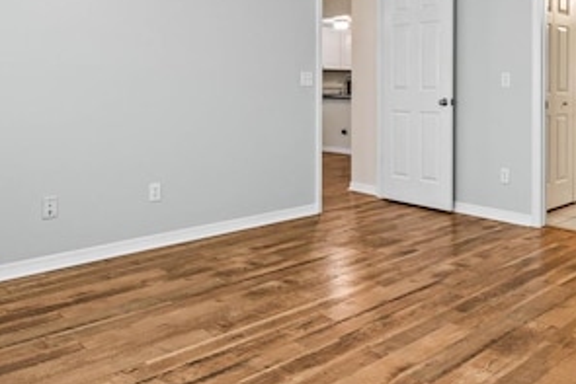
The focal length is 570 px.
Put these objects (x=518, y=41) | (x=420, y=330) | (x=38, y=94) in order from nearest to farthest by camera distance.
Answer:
(x=420, y=330) → (x=38, y=94) → (x=518, y=41)

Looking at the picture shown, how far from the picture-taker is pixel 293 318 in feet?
9.44

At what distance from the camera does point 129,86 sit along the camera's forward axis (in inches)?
155

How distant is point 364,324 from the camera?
2.76 m

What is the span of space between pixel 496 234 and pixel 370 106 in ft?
6.88

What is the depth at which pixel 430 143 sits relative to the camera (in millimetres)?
4965

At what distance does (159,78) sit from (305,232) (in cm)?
154

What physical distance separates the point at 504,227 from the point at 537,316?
178 cm

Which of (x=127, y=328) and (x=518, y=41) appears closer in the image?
(x=127, y=328)

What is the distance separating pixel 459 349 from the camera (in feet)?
8.05

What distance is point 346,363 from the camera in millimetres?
2409

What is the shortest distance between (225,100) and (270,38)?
0.64 m

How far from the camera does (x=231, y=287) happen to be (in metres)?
3.34

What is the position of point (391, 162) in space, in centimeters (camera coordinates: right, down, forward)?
(99, -28, 539)

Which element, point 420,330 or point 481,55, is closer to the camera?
point 420,330

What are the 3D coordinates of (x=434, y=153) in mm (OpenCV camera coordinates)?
(1295, -344, 4942)

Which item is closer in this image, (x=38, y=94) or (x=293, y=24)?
(x=38, y=94)

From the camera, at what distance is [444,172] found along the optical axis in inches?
193

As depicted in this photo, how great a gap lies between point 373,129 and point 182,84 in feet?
7.54

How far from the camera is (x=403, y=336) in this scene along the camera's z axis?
2.62m

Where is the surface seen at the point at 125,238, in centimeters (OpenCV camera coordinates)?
(-104, 28, 407)

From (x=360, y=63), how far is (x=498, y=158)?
191 centimetres

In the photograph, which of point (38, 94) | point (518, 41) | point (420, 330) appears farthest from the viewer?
point (518, 41)
